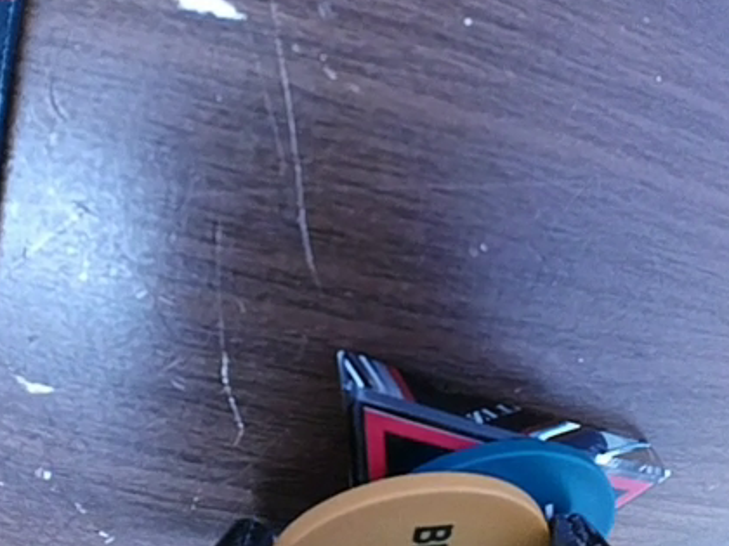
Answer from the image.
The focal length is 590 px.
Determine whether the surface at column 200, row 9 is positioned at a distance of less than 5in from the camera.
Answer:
yep
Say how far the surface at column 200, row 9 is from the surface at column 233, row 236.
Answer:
approximately 1.2in
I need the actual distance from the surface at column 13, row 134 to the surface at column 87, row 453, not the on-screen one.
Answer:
approximately 2.1in
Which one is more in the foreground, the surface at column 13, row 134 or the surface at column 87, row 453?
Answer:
the surface at column 13, row 134
